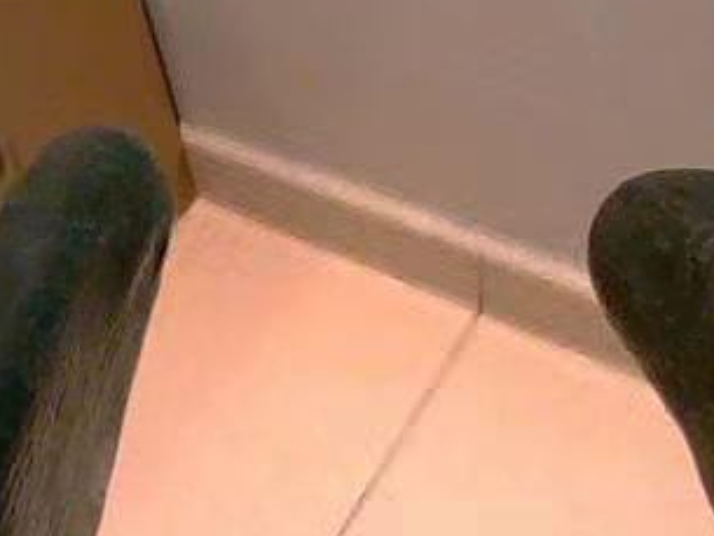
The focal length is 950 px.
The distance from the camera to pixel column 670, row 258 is 0.09m.
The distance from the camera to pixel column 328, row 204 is 0.94m.
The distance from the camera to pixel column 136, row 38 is 0.86m.
